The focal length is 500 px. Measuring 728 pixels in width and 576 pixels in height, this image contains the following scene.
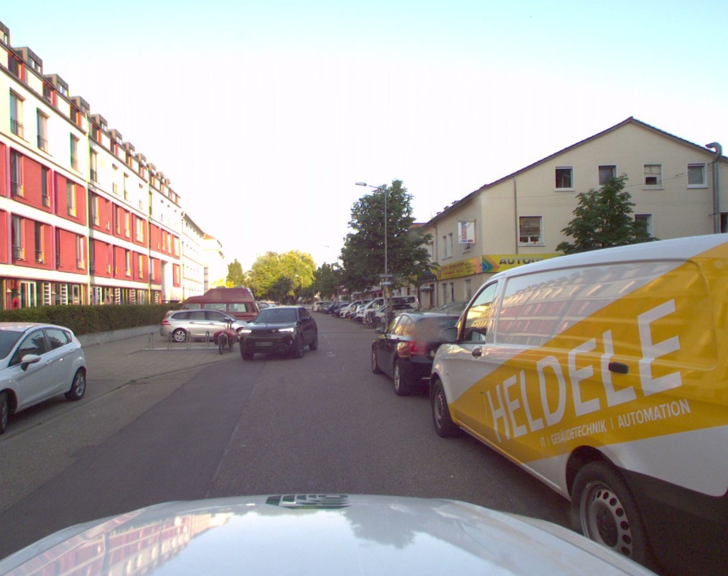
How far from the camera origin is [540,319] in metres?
3.71

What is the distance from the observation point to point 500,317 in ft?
14.6

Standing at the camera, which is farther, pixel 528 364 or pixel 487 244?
pixel 487 244

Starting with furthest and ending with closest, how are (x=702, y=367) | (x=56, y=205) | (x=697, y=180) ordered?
(x=697, y=180)
(x=56, y=205)
(x=702, y=367)

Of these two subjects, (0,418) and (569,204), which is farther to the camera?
(569,204)

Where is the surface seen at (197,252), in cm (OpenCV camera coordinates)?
(-2685, -545, 7690)

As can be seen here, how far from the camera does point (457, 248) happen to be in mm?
35943

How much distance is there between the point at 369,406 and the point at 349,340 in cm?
1323

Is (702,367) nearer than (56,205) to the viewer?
Yes

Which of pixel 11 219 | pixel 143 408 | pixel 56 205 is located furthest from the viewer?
pixel 56 205

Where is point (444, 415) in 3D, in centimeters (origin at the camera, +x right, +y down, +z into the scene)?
(87, 144, 586)

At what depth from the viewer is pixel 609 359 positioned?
9.38ft

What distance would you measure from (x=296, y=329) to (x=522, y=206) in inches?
827

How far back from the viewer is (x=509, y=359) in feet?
13.1

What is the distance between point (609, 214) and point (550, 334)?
26.3 meters

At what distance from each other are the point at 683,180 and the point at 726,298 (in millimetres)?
35362

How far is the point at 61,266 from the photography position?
99.9ft

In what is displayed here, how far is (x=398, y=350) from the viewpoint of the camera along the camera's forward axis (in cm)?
816

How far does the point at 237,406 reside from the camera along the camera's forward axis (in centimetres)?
758

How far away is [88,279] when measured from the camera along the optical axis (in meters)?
34.3

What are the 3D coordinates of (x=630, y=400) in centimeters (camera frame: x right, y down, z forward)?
(128, 55, 266)

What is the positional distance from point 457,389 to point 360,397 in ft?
11.0

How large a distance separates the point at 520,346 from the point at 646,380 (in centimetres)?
136
